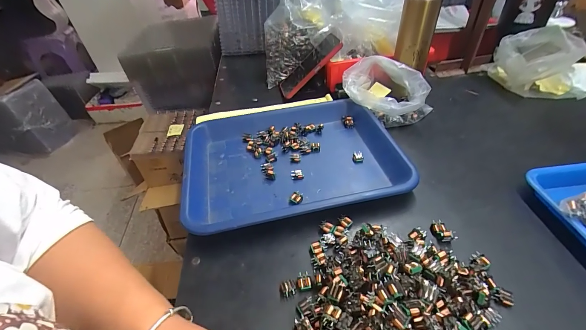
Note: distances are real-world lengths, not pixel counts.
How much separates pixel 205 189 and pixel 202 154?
3.10 inches

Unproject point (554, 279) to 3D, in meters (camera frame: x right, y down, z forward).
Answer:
(0.298, 0.131, 0.325)

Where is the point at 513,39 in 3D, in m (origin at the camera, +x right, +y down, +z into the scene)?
(0.448, -0.256, 0.579)

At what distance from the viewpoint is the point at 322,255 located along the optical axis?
1.160ft

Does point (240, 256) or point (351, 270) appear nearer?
point (351, 270)

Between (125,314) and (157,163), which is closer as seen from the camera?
(125,314)

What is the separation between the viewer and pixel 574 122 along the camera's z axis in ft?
1.736

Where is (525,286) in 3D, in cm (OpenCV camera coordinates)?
(26.2, 13.7, 32.2)

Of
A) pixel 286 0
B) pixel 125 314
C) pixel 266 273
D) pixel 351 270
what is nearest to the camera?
pixel 125 314

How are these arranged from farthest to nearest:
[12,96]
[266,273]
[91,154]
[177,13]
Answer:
1. [177,13]
2. [91,154]
3. [12,96]
4. [266,273]

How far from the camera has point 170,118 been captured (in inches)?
38.45

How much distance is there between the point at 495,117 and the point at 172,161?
834 millimetres

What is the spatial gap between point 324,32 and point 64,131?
185.2cm

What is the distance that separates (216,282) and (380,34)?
1.930 feet

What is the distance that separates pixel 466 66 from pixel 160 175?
2.997 feet

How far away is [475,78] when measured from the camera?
26.01 inches

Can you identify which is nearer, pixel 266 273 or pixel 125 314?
pixel 125 314

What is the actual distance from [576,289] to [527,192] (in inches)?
5.61

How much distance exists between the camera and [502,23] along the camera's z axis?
0.643 meters

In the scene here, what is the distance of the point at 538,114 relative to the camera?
1.823 ft

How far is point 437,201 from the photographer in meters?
0.415

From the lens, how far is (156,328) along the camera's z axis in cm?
23.1

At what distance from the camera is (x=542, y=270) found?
334 mm
